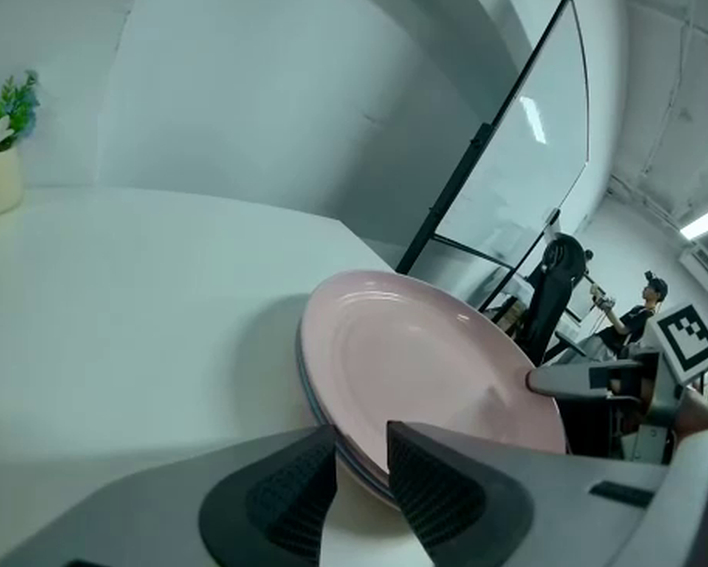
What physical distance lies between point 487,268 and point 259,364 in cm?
224.5

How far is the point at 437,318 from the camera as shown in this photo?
0.231 metres

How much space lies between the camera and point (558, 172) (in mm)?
895

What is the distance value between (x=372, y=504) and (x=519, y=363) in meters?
0.189

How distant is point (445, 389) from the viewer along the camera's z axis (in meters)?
0.179

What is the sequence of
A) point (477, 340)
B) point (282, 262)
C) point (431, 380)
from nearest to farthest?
point (431, 380), point (477, 340), point (282, 262)

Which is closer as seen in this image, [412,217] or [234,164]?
[234,164]

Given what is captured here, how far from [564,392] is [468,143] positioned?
1082mm

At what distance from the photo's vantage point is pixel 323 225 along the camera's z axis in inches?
20.58

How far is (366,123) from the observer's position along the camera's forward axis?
652mm

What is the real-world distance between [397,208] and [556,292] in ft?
2.734

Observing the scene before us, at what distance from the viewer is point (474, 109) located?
794 millimetres

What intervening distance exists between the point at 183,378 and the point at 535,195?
51.42 inches

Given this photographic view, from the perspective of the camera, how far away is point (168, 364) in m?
0.132

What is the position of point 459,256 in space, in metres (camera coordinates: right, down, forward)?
(0.713, -0.195, 1.514)

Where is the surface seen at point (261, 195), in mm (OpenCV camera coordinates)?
(-261, -250, 630)

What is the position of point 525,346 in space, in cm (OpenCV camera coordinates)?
(89.5, 30.8, 101.7)

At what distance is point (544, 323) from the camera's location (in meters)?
0.935

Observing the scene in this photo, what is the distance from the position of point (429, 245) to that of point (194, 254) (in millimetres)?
1171

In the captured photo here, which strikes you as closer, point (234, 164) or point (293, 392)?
point (293, 392)

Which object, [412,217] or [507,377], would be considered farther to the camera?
[412,217]

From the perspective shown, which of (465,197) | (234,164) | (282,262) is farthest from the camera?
(465,197)

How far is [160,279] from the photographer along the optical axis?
18.9cm
